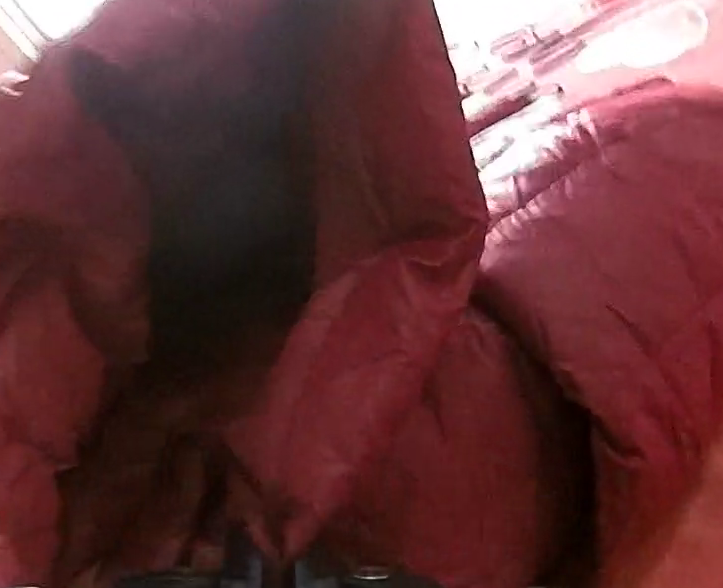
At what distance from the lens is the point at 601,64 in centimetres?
50.8

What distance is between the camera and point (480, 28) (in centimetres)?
81.3

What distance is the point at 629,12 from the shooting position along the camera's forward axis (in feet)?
1.835

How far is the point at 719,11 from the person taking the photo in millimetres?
459

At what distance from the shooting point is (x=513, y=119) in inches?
20.80
